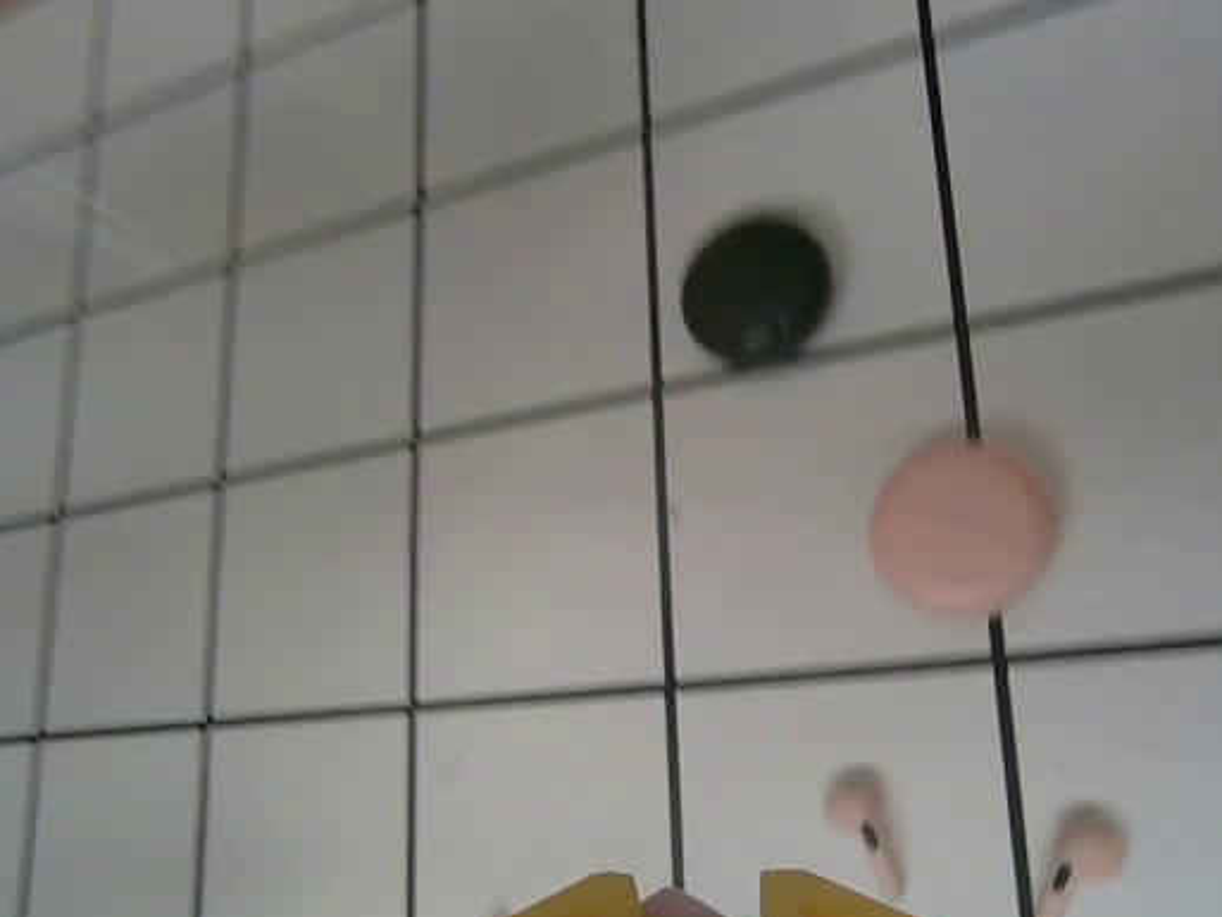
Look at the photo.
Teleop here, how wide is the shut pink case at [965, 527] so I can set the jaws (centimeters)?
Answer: Roughly 5.0 centimeters
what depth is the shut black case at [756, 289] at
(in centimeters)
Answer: Roughly 28.9 centimeters
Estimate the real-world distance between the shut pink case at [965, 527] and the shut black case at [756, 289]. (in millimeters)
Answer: Roughly 99 millimeters
